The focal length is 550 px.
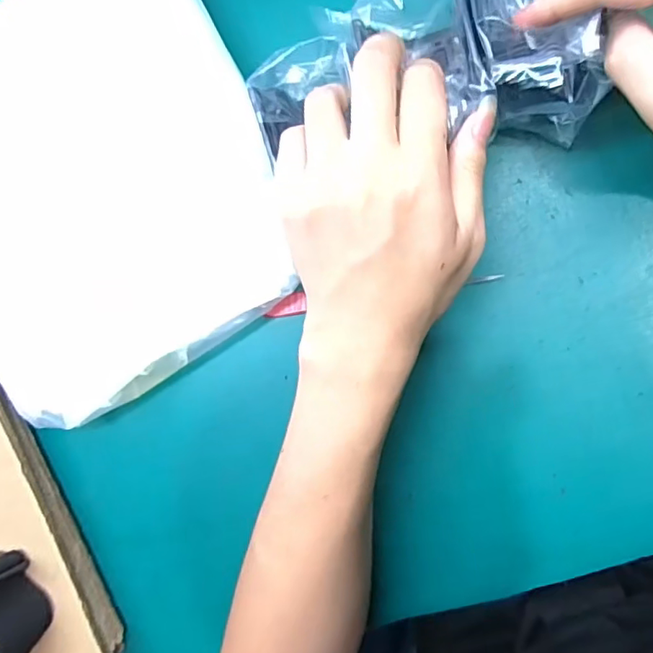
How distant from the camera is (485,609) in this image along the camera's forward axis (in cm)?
39.8

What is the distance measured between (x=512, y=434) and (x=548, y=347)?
5.7 centimetres

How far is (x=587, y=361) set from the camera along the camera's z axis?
0.987 ft

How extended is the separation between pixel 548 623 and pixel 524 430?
0.154 metres

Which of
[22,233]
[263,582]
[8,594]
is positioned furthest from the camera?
[22,233]

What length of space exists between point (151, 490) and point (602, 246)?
335 millimetres

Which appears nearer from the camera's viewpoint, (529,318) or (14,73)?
(529,318)

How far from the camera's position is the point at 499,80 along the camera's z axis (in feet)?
0.809

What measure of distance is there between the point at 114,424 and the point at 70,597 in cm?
11.0

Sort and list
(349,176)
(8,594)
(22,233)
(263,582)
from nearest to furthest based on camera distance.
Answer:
1. (349,176)
2. (263,582)
3. (8,594)
4. (22,233)

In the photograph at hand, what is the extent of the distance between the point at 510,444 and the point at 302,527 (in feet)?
0.434

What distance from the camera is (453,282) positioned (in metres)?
0.256

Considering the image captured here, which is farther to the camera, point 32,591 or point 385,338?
point 32,591

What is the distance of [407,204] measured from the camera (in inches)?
9.47

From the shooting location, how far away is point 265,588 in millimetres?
294

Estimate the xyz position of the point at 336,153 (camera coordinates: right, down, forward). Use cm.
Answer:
(0.7, -7.8, 25.2)

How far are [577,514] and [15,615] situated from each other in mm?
355

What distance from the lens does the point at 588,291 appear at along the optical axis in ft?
0.984

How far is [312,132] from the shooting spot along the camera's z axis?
0.861ft

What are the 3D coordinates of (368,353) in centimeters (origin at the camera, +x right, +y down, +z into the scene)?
(2.2, 1.3, 25.9)

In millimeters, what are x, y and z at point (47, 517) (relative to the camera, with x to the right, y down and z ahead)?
(-175, 124, 385)

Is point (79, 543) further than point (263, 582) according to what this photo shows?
Yes

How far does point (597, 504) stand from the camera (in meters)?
0.307
